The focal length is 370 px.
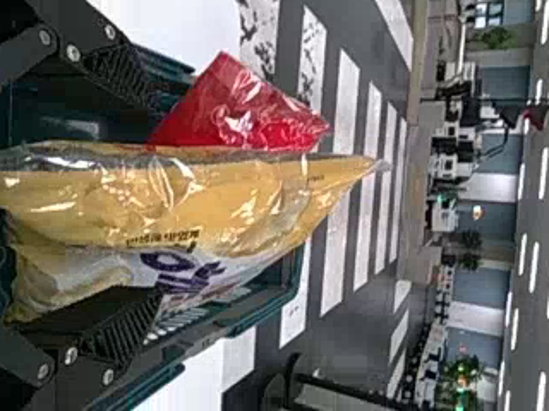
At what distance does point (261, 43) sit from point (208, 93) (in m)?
1.89

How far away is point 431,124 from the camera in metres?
6.15

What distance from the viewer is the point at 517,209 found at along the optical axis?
40.550ft

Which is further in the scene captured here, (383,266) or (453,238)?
(453,238)

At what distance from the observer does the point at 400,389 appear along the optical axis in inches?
306.43

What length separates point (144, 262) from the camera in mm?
205

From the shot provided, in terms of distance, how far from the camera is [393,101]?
4957mm

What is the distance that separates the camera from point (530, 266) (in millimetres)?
9286

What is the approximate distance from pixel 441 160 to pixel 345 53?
597.0 cm

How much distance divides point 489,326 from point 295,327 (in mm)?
12903

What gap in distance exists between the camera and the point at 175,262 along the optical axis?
199mm

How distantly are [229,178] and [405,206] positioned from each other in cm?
673.8

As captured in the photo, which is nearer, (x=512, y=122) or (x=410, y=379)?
(x=512, y=122)

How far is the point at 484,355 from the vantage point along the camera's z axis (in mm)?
12644

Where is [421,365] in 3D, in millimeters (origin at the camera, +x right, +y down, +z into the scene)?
(3598, 3938, 8925)

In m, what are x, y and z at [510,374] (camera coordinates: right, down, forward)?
(6.818, 4.895, 10.363)

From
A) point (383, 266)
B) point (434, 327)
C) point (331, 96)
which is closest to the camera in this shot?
point (331, 96)
